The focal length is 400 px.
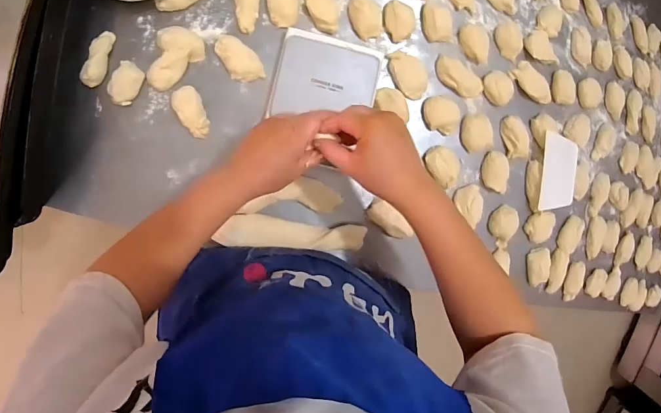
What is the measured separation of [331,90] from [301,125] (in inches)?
5.04

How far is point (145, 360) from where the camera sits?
27.4 cm

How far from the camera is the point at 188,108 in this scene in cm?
53.4

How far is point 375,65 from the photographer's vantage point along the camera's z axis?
55.4 centimetres

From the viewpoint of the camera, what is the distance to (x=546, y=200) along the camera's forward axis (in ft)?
2.038

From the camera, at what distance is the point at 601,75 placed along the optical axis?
0.621 meters

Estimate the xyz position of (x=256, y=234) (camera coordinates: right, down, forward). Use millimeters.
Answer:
(-104, 40, 567)

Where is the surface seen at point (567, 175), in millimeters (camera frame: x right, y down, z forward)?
(420, -46, 615)

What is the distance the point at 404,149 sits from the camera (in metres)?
0.404

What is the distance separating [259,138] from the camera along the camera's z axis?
0.455 m

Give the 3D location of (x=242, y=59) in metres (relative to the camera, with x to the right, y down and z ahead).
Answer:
(-0.121, -0.210, 0.536)

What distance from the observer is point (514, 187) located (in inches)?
25.15

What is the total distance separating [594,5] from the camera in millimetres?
578
